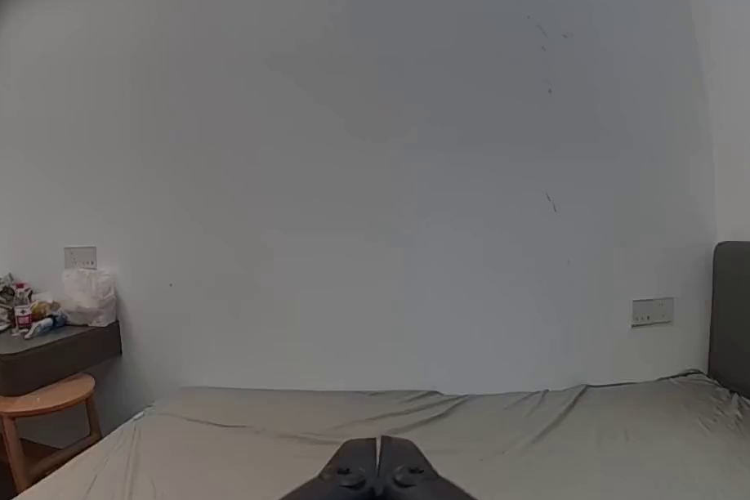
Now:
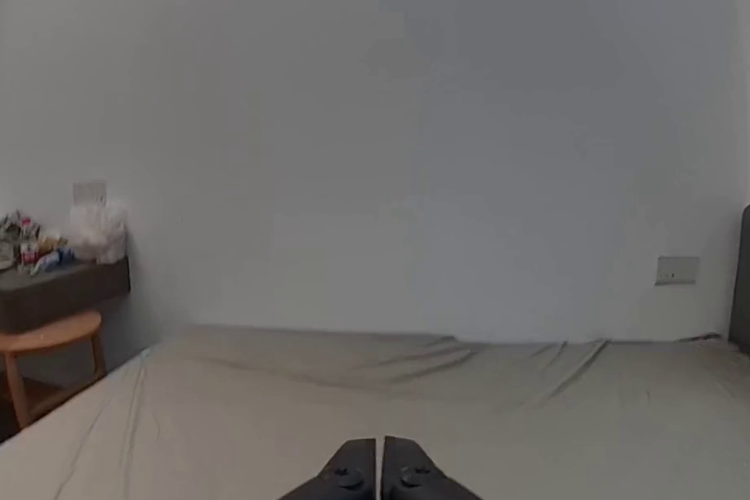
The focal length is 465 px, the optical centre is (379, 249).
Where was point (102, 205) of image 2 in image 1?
[93, 270]
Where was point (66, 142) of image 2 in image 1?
[57, 208]
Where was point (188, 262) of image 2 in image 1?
[177, 326]
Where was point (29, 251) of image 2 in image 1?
[22, 314]
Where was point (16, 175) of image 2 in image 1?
[8, 239]
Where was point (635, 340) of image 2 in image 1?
[615, 382]
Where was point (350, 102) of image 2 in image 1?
[328, 169]
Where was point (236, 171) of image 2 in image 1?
[221, 238]
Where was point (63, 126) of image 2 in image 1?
[53, 192]
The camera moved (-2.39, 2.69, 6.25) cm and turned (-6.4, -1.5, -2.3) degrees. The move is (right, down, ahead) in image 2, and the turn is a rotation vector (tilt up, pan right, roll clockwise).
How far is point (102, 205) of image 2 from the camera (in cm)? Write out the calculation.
Match in image 1: (93, 270)
Lens distortion: too large to triangulate
Estimated depth ~ 157.5 cm
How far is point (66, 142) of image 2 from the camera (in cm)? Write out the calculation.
Match in image 1: (57, 208)
Lens distortion: too large to triangulate
Estimated depth ~ 160.0 cm
